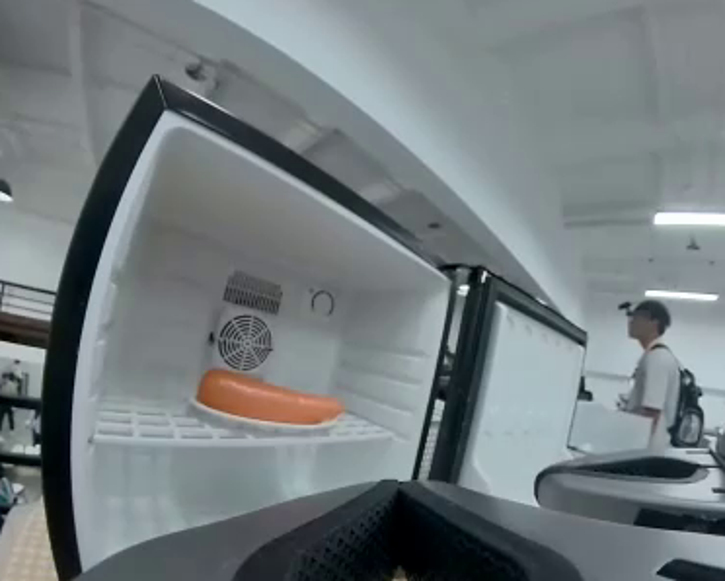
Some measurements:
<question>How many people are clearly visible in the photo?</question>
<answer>One person</answer>
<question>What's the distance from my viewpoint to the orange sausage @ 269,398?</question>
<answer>Roughly 303 millimetres.</answer>
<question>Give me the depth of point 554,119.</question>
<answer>Roughly 2336 millimetres.</answer>
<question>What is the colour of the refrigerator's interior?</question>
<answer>White</answer>
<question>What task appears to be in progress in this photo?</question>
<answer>Placing food in or taking it from a small refrigerator</answer>
